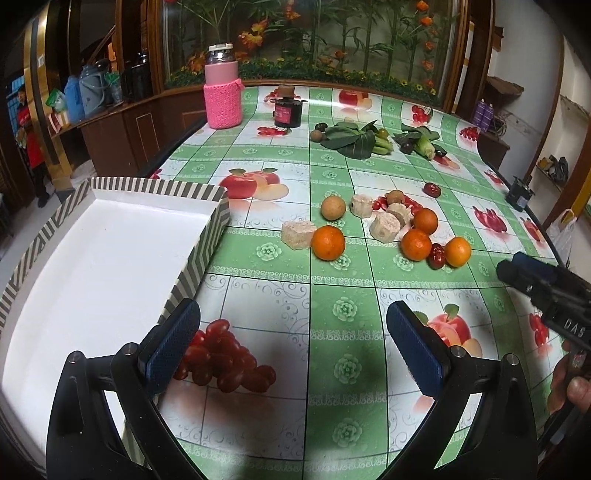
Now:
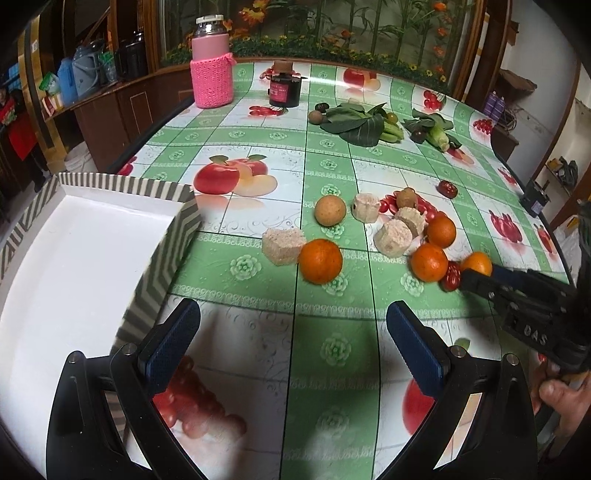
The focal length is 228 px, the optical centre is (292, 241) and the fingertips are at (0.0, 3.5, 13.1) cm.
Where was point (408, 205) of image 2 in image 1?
[396, 201]
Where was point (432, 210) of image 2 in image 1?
[418, 207]
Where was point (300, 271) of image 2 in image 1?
[312, 251]
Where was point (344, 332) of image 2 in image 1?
[351, 296]
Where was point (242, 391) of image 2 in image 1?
[271, 344]
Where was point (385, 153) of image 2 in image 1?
[377, 163]
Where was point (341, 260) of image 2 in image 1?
[344, 242]
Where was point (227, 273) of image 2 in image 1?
[254, 255]
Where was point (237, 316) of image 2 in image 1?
[264, 287]
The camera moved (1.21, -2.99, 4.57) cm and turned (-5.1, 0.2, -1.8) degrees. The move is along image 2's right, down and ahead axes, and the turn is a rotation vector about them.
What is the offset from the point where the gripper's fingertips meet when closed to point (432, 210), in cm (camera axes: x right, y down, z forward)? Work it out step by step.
Same point in image 1: (418, 207)
Lens distortion: significant, but it mostly cancels in the depth
Without the rotation = (418, 207) rotated by (5.1, -0.2, 1.8) degrees = (420, 190)
Parallax in y = 190 - 210 = -20 px
Pixels from centre = 190 - 241 = -51 px
Depth = (focal length · move down - pixels from centre · move ahead) / parallax = (228 · (-2.99) - (-51) · 4.57) / (-20) = (-681.72 - (-233.07)) / (-20) = -448.65 / (-20) = 22.4 cm
Right of the camera ≈ 16.0 cm
Down from the camera ≈ -3.5 cm
Offset = (right, down, depth) - fingertips = (16.0, -3.5, 22.4) - (0.0, 3.5, 13.1) = (16.0, -7.0, 9.3) cm
If I closed now, would that point be between the fingertips? no
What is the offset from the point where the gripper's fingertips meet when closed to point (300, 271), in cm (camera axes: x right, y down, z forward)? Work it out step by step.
Same point in image 1: (312, 251)
Lens distortion: small
Without the rotation = (312, 251) rotated by (5.1, -0.2, 1.8) degrees = (311, 231)
Parallax in y = 231 - 271 = -40 px
Pixels from centre = 231 - 241 = -10 px
Depth = (focal length · move down - pixels from centre · move ahead) / parallax = (228 · (-2.99) - (-10) · 4.57) / (-40) = (-681.72 - (-45.7)) / (-40) = -636.02 / (-40) = 15.9 cm
Right of the camera = (x - centre x) · depth / focal length = (300 - 292) · 15.9 / 228 = 0.6 cm
Down from the camera = (y - centre y) · depth / focal length = (271 - 241) · 15.9 / 228 = 2.1 cm
Offset = (right, down, depth) - fingertips = (0.6, 2.1, 15.9) - (0.0, 3.5, 13.1) = (0.6, -1.4, 2.8) cm
If I closed now, would that point be between the fingertips? no
